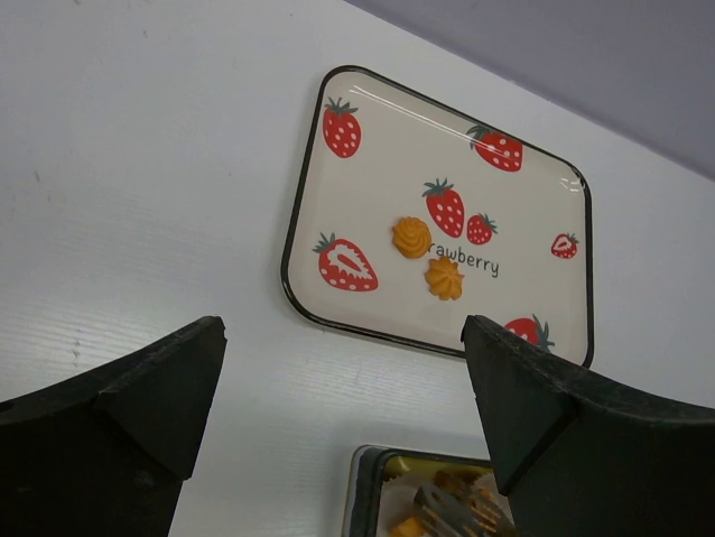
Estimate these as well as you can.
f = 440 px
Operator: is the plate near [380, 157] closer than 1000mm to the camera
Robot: yes
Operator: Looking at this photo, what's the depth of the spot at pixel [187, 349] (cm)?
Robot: The camera is 11.7cm from the spot at pixel [187, 349].
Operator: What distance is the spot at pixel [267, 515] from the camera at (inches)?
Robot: It's 12.6in away.
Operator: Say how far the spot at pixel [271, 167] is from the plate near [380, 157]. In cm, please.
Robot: Straight line: 11.2cm.
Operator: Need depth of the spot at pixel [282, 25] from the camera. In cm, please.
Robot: 43.4cm or so.
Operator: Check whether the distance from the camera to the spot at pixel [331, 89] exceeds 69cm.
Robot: no
